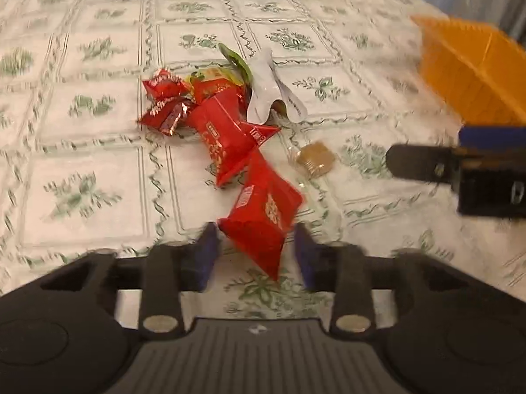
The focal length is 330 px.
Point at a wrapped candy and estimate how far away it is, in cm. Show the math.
Location: (315, 160)
Endpoints: (303, 146), (327, 172)
Span in pixels = √((327 − 303)² + (172 − 146)²) = 35 px
True span ≈ 2.4 cm
Distance from the camera = focal length × true span ÷ span in pixels = 330 × 2.4 ÷ 35 = 22.6 cm
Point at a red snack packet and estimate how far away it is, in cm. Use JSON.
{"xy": [264, 219], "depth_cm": 14.8}
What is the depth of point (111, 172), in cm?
20.0
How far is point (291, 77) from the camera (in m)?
0.300
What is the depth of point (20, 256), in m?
0.147
